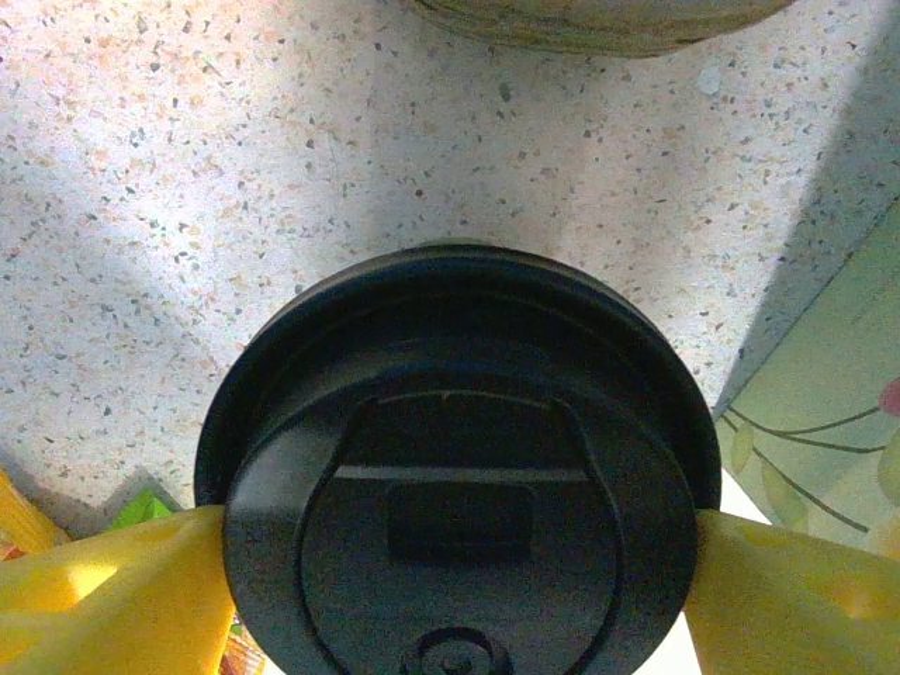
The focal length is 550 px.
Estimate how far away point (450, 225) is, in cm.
18.4
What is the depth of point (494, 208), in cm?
18.3
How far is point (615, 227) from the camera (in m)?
0.184
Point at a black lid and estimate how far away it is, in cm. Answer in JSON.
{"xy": [457, 450], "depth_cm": 7.7}
